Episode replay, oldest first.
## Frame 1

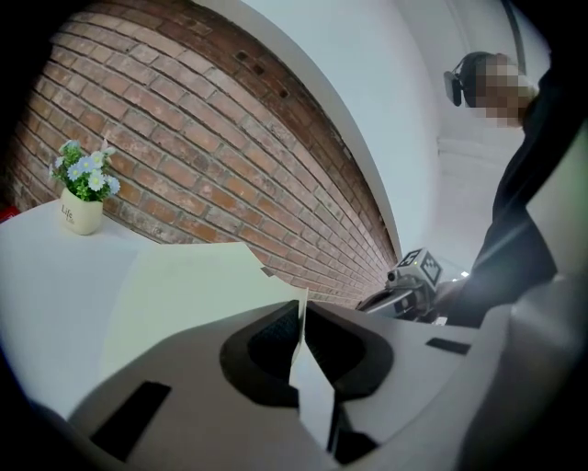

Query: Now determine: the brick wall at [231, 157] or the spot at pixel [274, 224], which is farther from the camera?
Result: The spot at pixel [274, 224].
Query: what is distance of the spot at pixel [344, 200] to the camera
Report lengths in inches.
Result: About 27.2 inches.
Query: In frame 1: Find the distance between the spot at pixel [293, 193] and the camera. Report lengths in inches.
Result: About 20.6 inches.
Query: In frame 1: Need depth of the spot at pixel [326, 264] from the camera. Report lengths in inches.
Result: About 31.8 inches.
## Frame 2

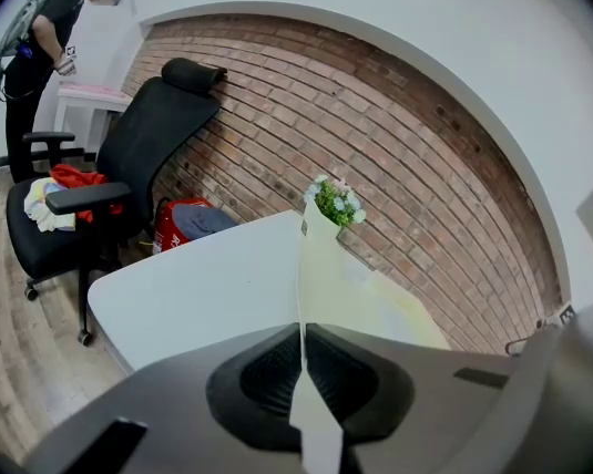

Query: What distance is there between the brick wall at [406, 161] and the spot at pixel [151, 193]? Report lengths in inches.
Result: About 37.2 inches.
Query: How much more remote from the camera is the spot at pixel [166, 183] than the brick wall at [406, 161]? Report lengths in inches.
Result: About 12.5 inches.
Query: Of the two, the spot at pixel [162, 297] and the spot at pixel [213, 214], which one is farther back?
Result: The spot at pixel [213, 214].
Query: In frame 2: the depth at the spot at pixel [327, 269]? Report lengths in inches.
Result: About 15.2 inches.
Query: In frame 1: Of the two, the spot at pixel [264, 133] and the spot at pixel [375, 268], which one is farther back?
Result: The spot at pixel [375, 268].
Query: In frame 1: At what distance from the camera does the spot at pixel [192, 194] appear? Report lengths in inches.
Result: About 13.5 inches.
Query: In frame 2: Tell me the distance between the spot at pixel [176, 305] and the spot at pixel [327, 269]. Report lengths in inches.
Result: About 12.3 inches.
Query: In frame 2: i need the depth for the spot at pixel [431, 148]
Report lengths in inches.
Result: About 17.9 inches.
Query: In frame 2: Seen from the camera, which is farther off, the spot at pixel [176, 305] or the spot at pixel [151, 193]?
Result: The spot at pixel [151, 193].
